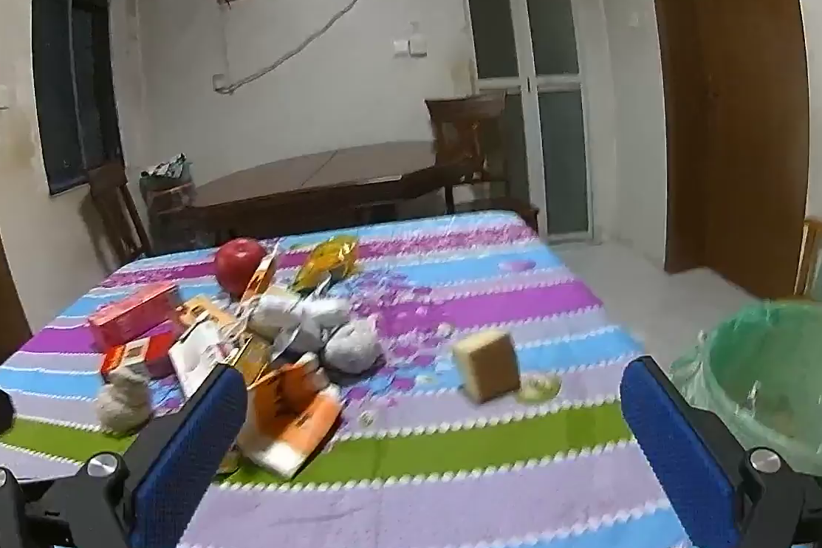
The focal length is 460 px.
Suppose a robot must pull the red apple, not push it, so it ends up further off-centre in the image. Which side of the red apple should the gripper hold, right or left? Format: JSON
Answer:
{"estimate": "left"}
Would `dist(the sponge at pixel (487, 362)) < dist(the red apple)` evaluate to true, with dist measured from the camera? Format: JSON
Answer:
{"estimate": "yes"}
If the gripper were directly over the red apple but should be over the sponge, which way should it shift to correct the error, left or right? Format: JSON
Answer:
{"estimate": "right"}
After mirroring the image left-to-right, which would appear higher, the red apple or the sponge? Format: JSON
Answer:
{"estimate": "the red apple"}
